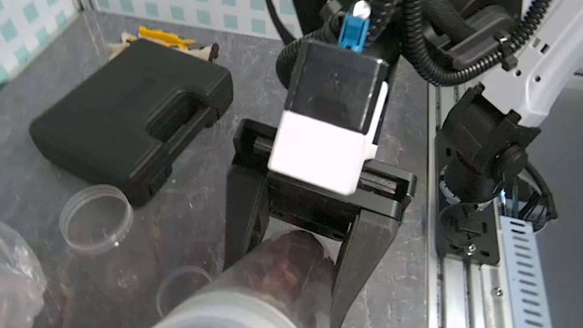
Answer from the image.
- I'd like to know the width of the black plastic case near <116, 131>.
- Somewhere near 0.230 meters.
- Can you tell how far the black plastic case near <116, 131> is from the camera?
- It's about 0.517 meters away.
